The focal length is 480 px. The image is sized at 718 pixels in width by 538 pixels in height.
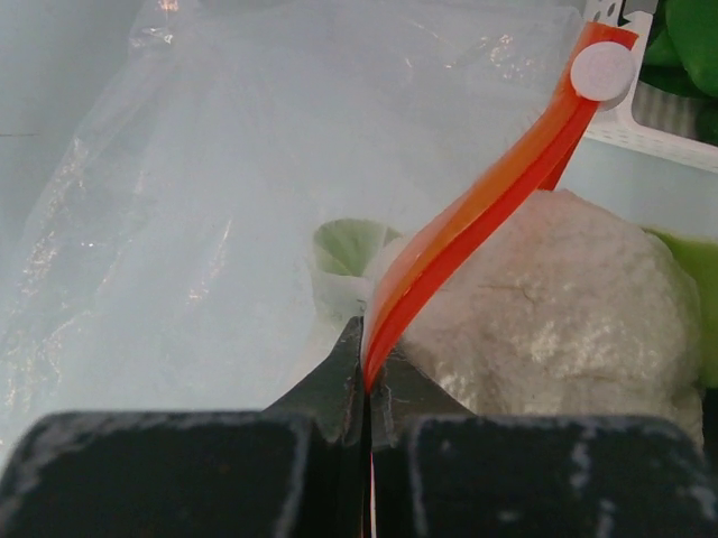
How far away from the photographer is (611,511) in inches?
1.18

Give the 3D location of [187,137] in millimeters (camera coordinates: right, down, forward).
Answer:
(-108, -83, 309)

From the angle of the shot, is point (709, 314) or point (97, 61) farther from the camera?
point (97, 61)

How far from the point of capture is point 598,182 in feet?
1.223

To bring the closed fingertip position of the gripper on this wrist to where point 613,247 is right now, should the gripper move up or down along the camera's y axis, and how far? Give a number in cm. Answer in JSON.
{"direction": "up", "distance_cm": 2.5}

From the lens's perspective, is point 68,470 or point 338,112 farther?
point 338,112

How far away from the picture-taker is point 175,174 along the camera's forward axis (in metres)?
0.311

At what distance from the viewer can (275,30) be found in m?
0.307

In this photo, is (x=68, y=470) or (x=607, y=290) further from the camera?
(x=607, y=290)

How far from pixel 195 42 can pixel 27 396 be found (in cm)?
25.1

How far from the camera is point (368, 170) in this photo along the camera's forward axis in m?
0.333

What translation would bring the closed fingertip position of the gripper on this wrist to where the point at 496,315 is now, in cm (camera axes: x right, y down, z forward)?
(3.1, -0.8, -2.9)

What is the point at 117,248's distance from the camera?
31.3 cm

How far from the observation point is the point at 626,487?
0.031 metres

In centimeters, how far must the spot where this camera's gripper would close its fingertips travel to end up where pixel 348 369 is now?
4.7

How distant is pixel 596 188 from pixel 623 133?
0.068 metres

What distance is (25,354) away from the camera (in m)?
0.313

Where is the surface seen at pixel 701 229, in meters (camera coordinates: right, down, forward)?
(0.294, -0.034, 0.401)

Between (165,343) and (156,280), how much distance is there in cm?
4.3

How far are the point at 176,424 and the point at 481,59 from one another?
1.166 ft

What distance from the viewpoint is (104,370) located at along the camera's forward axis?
0.324 m

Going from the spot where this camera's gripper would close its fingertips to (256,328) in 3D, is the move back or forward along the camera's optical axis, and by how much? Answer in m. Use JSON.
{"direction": "forward", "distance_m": 0.188}

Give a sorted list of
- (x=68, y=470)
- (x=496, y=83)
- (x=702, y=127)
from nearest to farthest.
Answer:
(x=68, y=470), (x=496, y=83), (x=702, y=127)

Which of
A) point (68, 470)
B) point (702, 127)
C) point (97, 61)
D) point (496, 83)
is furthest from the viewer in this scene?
point (702, 127)

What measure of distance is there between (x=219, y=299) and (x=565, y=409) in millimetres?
261

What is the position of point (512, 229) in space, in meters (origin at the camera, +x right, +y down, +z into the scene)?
(0.040, -0.010, 0.126)
